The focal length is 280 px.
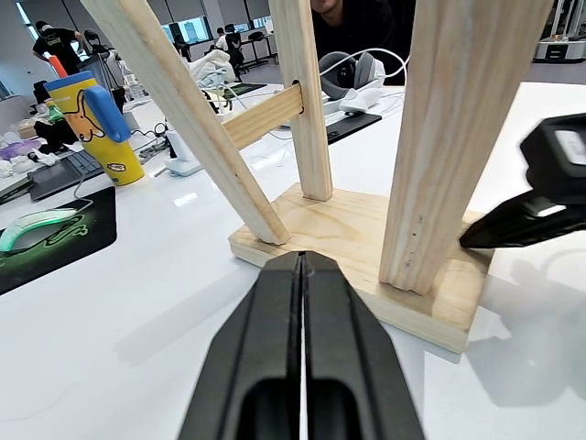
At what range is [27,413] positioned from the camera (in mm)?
220

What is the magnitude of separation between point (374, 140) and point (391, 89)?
1.147 feet

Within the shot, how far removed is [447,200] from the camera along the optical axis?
0.439 ft

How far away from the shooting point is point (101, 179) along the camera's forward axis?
679 mm

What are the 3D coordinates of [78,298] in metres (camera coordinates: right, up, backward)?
(-0.259, -0.067, -0.327)

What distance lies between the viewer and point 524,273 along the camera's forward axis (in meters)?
0.23

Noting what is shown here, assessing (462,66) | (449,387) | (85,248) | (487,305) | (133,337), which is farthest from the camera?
(85,248)

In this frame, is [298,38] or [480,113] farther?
[298,38]

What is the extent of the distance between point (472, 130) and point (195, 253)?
31.7 centimetres

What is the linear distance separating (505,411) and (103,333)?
33.3cm

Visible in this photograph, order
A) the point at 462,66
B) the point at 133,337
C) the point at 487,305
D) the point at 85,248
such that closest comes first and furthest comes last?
the point at 462,66
the point at 487,305
the point at 133,337
the point at 85,248

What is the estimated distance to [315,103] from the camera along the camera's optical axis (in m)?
0.27

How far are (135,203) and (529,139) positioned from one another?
22.22 inches

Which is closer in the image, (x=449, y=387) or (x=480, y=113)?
(x=480, y=113)

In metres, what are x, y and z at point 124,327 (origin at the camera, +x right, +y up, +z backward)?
(-0.172, -0.085, -0.274)

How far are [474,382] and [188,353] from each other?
0.21 metres

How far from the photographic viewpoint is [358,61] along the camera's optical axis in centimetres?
67.1

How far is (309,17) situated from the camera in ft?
0.78

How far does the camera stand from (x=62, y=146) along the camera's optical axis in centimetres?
100.3

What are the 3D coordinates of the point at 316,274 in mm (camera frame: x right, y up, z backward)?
(5, -10, -81)

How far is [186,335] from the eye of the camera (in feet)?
0.82

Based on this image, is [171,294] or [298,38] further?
[171,294]

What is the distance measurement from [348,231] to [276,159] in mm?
322
